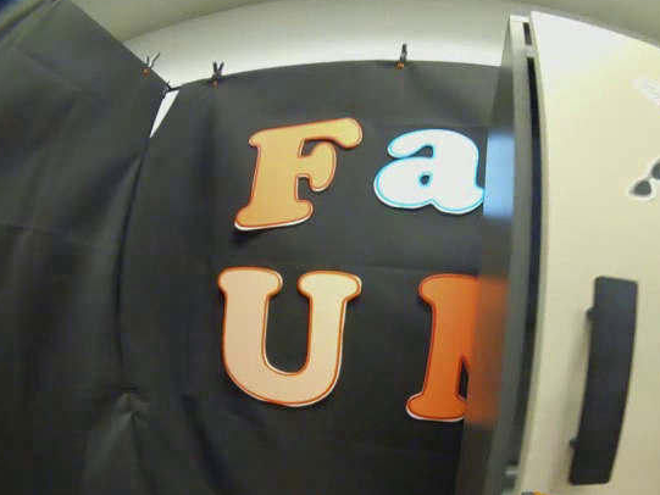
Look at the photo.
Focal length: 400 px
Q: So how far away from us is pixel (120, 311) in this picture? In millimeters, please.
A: 771mm.
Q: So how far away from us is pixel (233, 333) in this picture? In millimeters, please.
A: 777mm.
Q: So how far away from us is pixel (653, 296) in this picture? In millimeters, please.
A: 202mm.
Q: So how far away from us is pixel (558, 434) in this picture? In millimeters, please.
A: 198mm.
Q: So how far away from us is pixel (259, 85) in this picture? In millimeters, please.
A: 975mm.
